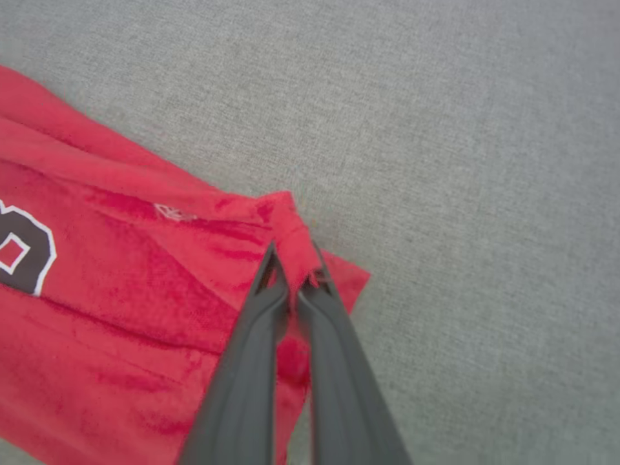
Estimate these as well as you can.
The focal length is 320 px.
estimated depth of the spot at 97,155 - 16.2 cm
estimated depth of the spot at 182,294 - 15.2 cm
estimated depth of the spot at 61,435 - 13.4 cm
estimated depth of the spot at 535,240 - 17.3 cm
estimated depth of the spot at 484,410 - 15.2 cm
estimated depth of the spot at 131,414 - 13.7 cm
